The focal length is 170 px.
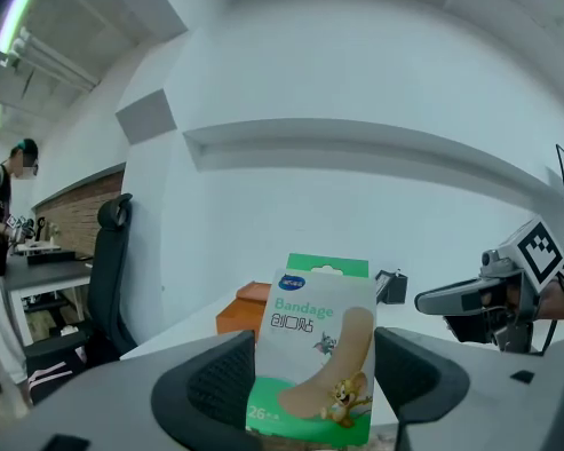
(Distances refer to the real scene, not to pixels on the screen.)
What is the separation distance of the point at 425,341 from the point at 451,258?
3.189 ft

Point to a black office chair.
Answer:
[108, 289]

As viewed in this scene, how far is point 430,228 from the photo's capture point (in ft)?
2.154

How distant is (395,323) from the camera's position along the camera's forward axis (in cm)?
43.0

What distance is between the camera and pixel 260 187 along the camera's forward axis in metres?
0.876

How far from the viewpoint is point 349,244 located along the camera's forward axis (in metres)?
0.750

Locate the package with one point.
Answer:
[314, 351]

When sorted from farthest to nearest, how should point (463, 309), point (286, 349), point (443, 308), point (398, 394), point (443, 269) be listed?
point (443, 269), point (443, 308), point (463, 309), point (286, 349), point (398, 394)

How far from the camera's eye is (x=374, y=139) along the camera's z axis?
724 mm

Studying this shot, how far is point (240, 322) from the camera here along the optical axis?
1.222 feet

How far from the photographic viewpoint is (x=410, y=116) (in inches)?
22.70

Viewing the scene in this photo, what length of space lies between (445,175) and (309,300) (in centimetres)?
104.9

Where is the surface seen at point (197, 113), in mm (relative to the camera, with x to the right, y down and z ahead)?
(-449, -577, 814)

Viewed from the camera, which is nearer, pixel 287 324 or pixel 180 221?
pixel 287 324

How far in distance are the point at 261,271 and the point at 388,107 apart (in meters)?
0.966

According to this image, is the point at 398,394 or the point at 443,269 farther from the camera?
the point at 443,269

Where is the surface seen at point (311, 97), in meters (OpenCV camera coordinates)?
(0.110, -0.568, 0.681)

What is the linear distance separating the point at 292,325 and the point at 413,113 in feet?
3.057

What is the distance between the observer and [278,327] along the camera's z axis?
0.299ft
